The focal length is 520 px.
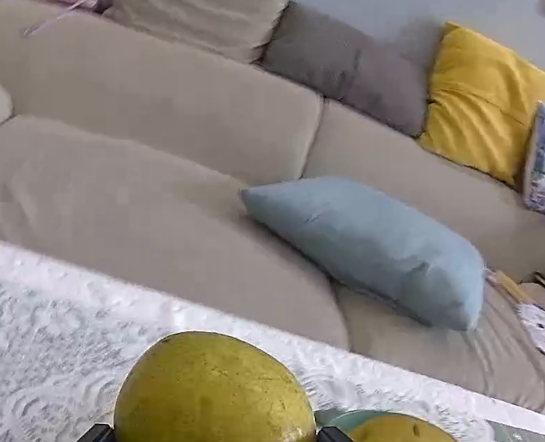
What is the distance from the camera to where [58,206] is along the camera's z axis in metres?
0.71

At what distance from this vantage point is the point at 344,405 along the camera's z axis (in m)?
0.54

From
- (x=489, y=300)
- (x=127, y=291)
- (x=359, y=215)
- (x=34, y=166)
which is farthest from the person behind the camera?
(x=489, y=300)

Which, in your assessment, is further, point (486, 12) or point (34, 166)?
point (486, 12)

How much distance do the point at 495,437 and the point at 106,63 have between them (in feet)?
3.81

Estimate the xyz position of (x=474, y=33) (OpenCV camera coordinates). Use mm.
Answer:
(619, -592, 1439)

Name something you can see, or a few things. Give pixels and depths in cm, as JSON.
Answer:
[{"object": "green-yellow pear", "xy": [215, 440], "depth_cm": 11.5}]

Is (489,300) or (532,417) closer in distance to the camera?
(532,417)

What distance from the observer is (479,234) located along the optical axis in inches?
58.44

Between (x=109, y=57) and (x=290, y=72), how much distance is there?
0.48 meters

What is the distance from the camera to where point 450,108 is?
1441 millimetres

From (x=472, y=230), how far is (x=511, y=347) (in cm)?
59.9

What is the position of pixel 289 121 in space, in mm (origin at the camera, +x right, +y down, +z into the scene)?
(47, -261, 1342)

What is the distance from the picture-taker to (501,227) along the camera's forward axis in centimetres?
149.8

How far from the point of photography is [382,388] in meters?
0.61

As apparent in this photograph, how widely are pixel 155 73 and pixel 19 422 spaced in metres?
1.06

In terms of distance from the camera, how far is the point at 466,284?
840 mm

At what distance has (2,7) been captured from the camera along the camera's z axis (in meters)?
1.17
